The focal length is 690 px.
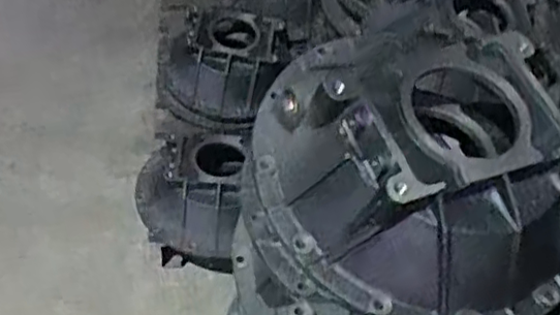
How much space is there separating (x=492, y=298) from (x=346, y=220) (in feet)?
0.569

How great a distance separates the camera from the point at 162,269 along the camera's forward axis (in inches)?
69.56

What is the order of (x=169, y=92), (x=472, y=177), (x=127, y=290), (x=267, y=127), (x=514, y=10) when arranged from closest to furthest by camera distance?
1. (x=472, y=177)
2. (x=267, y=127)
3. (x=514, y=10)
4. (x=127, y=290)
5. (x=169, y=92)

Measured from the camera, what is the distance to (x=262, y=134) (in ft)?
2.571

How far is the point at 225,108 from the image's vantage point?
6.359ft

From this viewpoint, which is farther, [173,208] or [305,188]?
[173,208]

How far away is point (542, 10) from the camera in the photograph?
1.406m

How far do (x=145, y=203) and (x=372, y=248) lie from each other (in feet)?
3.493

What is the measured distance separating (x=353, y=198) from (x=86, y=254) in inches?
51.26

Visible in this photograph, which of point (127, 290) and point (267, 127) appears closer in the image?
point (267, 127)

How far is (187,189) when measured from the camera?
160.1 centimetres

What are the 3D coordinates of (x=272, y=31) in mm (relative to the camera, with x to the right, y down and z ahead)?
(-21, -334, 1837)

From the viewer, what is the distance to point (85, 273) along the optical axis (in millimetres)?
1817

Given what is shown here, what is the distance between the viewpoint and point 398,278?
700 millimetres

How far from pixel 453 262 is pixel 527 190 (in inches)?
4.11

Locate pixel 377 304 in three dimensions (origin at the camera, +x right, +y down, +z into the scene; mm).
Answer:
(97, 147, 695)

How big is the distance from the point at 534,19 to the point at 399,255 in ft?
2.891

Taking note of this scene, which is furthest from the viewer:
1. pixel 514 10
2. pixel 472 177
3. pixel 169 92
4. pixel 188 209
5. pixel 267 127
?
pixel 169 92

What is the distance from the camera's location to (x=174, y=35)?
197.7 cm

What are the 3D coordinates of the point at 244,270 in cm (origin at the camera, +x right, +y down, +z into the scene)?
(-4.6, 14.6, 89.4)

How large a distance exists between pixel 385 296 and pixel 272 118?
0.763 feet

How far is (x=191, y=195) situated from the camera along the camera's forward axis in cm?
161.8
